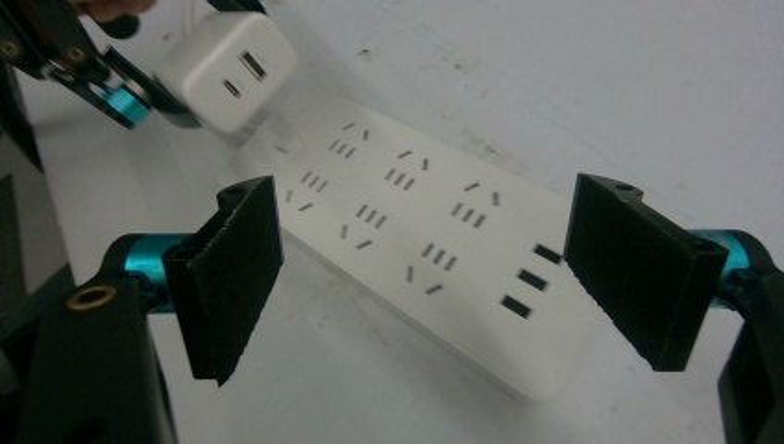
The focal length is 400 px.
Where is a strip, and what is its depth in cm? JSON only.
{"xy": [416, 230], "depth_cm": 19.6}
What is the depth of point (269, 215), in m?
0.106
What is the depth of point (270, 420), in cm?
20.0
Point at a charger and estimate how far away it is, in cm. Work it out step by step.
Pixel: (226, 71)
Opposite edges: (188, 108), (275, 22)
Size in pixels = sqrt((275 - 188)^2 + (108 - 22)^2) = 122 px
Real size: about 5.7 cm
Distance = focal length * real size / size in pixels = 400 * 5.7 / 122 = 18.7 cm
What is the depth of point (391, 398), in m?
0.192
